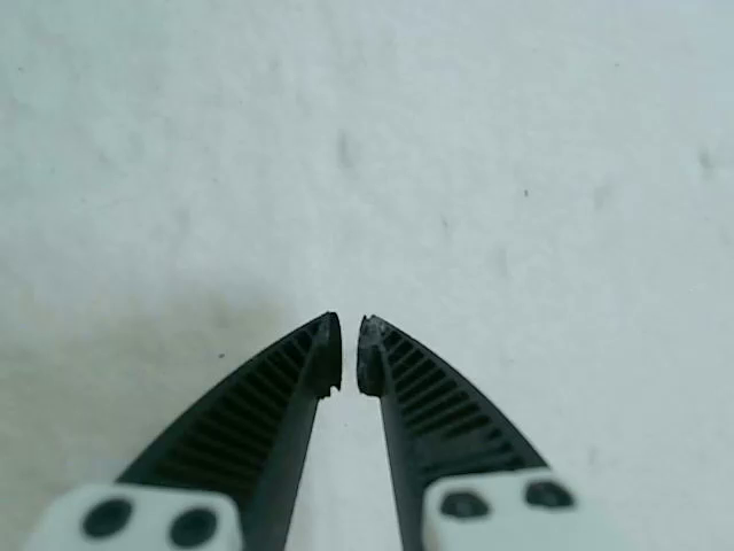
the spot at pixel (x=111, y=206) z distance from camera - 14 centimeters
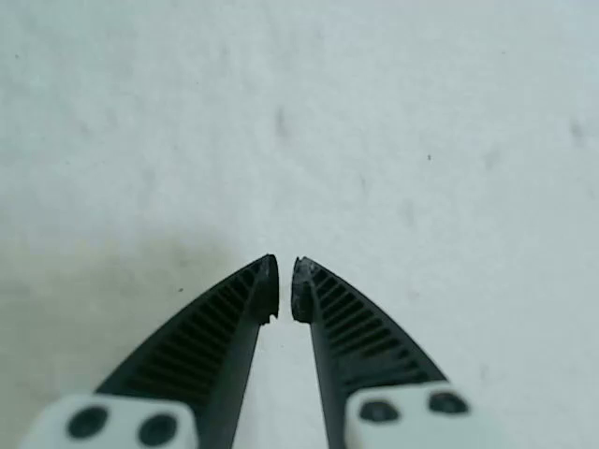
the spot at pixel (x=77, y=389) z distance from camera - 13 centimeters
